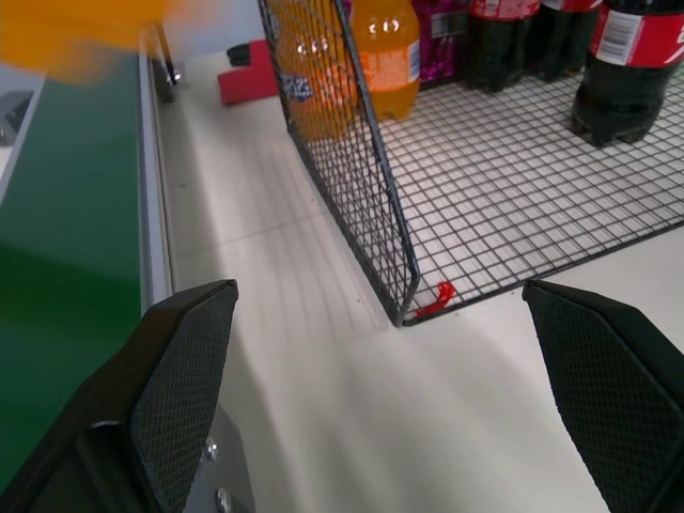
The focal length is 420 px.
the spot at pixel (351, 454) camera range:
20.3 cm.
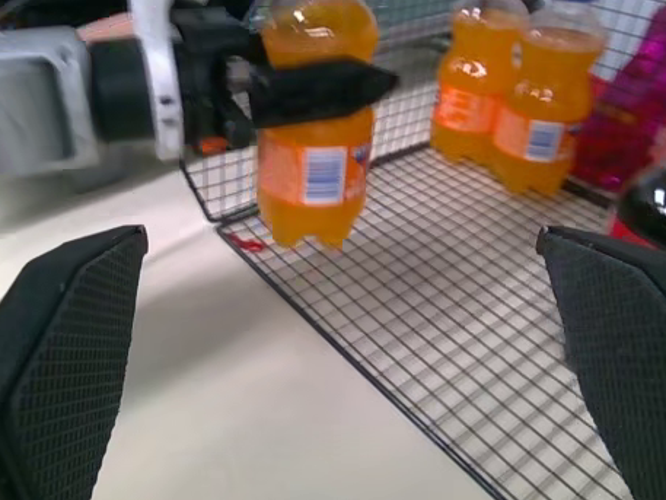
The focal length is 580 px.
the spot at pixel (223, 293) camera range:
35.1 cm.
